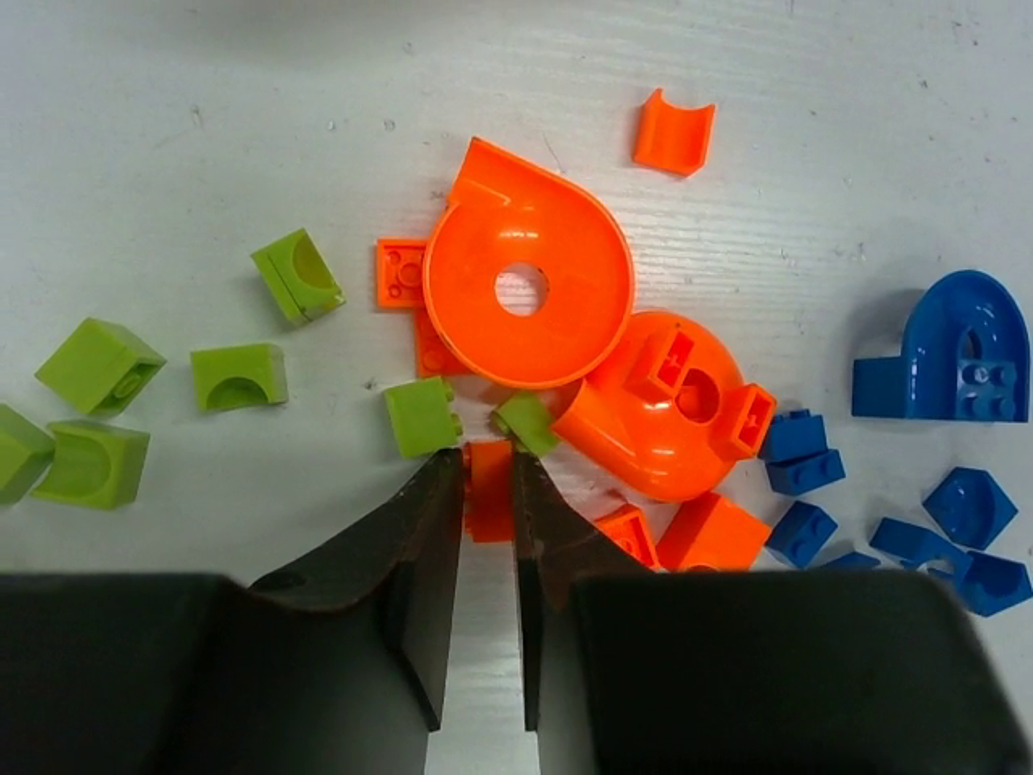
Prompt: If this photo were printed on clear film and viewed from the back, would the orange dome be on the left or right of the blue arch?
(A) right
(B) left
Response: A

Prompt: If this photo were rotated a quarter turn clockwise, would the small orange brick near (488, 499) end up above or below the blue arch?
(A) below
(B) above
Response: B

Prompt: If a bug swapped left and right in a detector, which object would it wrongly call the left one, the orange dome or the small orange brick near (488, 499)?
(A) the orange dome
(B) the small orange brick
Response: A

